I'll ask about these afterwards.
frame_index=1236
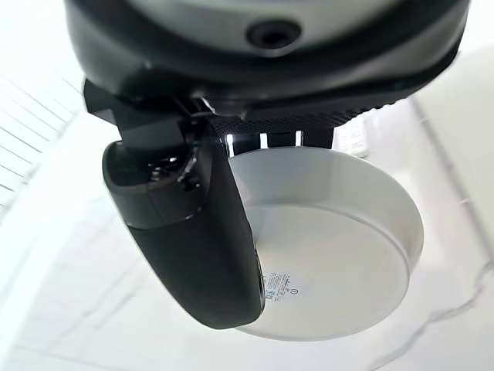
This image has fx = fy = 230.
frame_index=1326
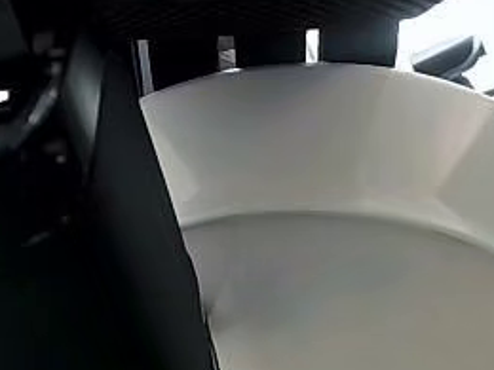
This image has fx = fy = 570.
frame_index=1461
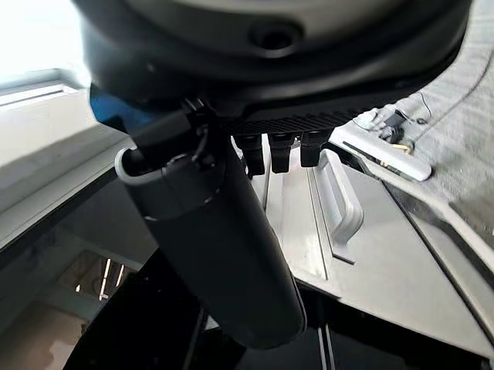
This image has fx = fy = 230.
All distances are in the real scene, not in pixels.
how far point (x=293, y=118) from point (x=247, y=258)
0.044 m
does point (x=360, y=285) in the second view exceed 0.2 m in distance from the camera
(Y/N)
N
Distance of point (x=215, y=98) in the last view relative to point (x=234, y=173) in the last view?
0.020 m
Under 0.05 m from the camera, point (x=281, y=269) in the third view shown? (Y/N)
N
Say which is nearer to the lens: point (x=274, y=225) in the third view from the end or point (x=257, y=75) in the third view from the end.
point (x=257, y=75) in the third view from the end
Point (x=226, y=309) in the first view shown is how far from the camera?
0.077 m
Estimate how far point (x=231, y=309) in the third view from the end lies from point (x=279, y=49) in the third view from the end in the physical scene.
0.075 m
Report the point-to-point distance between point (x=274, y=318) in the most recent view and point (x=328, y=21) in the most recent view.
0.084 m
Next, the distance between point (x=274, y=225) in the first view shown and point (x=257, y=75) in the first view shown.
0.066 m
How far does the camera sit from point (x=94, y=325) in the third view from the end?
0.803 m
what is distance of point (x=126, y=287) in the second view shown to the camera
0.063 m
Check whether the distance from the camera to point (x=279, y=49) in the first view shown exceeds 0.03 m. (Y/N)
Y
